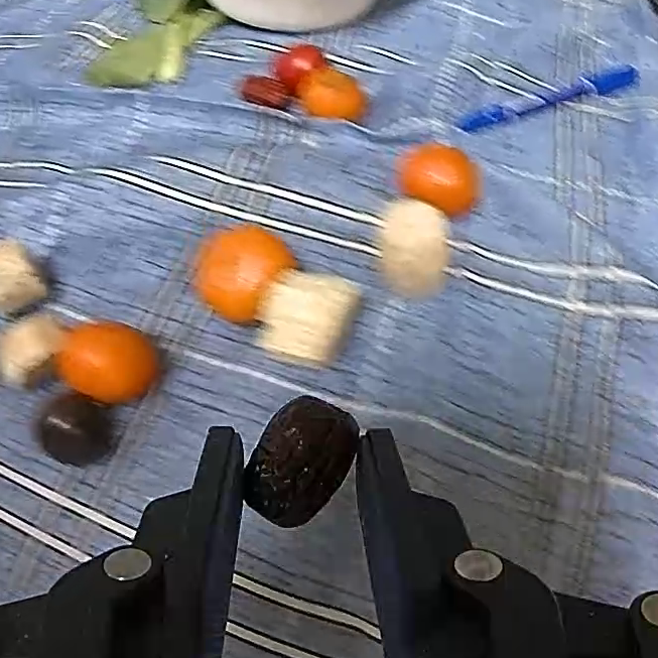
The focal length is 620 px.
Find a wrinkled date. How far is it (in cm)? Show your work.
Pixel: (300, 463)
Opposite edges: (266, 519), (333, 405)
Span in pixels = √((333 - 266)² + (519 - 405)²) = 132 px
True span ≈ 2.6 cm
Distance from the camera = focal length × true span / span in pixels = 620 × 2.6 / 132 = 12.2 cm
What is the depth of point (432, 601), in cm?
7.2
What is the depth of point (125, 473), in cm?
19.7
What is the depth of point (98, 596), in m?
0.07
